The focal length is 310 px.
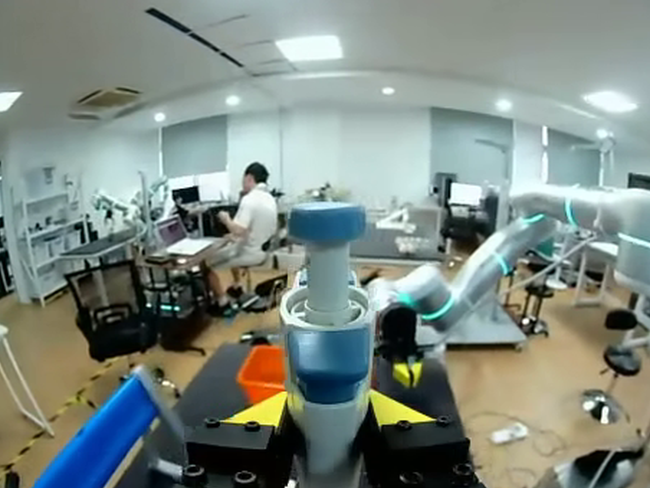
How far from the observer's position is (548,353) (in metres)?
1.925

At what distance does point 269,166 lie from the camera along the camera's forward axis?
550.2 centimetres

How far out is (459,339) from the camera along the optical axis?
210.3 centimetres

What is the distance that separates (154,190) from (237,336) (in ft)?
6.749

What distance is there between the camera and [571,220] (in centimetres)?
52.7

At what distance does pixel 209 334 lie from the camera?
94.52 inches

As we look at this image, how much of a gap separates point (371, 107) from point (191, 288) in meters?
4.179

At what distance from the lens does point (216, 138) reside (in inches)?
217.59

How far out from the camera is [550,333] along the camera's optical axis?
2.221 metres

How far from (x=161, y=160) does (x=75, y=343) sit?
476.2 cm

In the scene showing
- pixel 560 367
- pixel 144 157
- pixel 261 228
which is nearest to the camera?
pixel 560 367

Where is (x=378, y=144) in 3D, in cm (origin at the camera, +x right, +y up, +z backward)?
(92.8, 174.6, -509.1)

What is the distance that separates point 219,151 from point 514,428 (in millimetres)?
6055

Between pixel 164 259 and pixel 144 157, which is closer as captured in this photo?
pixel 164 259

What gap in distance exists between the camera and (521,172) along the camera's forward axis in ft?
15.763

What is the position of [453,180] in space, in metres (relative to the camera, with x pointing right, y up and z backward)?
(2.261, 1.166, -5.016)

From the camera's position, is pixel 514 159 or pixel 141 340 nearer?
pixel 141 340

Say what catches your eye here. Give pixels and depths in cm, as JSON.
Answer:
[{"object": "pipette", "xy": [325, 380], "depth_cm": 7.2}]
